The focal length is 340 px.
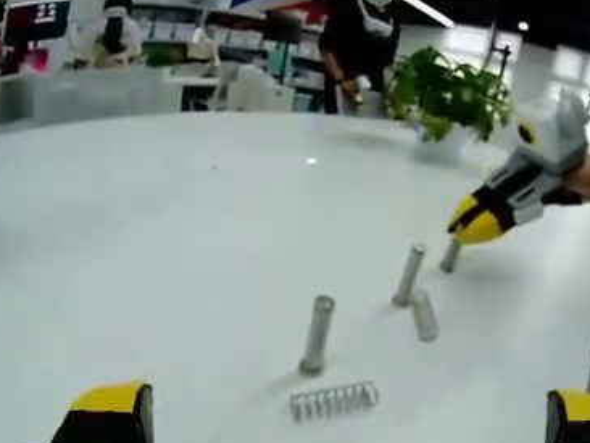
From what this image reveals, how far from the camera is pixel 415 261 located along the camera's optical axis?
10.40 inches

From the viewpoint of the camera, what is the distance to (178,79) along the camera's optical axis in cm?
269.5

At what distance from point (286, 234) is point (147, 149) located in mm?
433

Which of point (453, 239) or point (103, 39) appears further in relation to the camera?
point (103, 39)

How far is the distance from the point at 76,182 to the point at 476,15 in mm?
5145

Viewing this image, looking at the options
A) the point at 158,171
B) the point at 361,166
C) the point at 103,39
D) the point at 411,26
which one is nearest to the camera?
the point at 158,171

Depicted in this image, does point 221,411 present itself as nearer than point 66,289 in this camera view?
Yes

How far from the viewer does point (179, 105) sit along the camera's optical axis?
8.705 ft

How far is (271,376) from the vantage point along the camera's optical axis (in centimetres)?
20.2

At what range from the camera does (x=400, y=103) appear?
91.7cm

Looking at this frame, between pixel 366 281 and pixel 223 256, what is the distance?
139 millimetres

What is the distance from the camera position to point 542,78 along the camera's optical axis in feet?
10.748

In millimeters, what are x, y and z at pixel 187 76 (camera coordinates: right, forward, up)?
(-1070, 2954, 1367)

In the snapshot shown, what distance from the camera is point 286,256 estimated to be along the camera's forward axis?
0.339 m

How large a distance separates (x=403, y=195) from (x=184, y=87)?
8.875ft

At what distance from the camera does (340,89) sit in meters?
1.514

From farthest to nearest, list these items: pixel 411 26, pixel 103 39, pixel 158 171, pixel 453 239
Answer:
pixel 411 26 > pixel 103 39 > pixel 158 171 > pixel 453 239

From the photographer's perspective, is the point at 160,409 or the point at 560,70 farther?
the point at 560,70

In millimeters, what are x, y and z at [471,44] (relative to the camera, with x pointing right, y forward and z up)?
(2429, 3984, 2638)

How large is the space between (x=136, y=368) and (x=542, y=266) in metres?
0.487

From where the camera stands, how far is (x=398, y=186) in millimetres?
623

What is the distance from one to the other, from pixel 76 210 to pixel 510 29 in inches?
199.58

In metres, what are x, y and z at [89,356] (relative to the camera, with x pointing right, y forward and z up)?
(-0.144, 0.188, -0.087)
